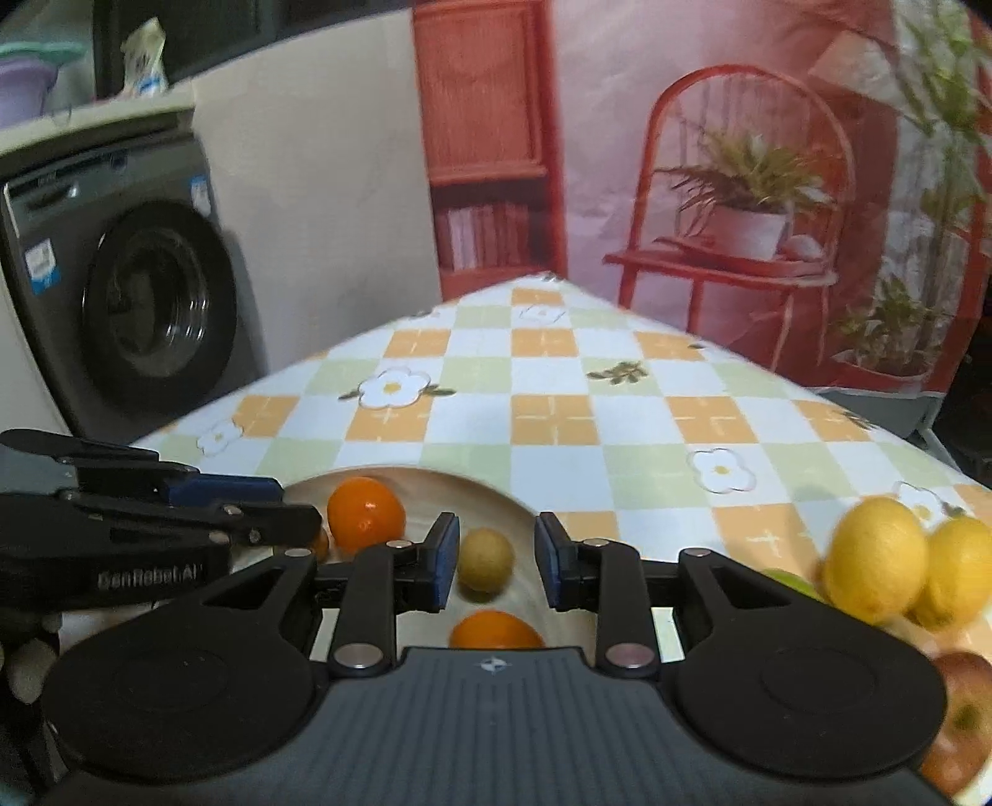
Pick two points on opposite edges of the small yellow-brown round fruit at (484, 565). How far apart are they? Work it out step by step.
True size ≈ 2.8 cm
Edge pixels: (481, 592), (490, 528)
Size in the image = √((490 − 481)² + (592 − 528)²) = 65 px
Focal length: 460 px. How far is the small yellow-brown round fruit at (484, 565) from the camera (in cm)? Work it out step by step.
Distance from the camera = focal length × true size / size in the image = 460 × 2.8 / 65 = 19.8 cm
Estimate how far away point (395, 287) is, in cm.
109.4
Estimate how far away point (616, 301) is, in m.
0.76
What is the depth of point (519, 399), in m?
0.33
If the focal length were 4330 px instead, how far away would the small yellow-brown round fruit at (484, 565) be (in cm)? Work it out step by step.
Distance from the camera = focal length × true size / size in the image = 4330 × 2.8 / 65 = 186.5 cm
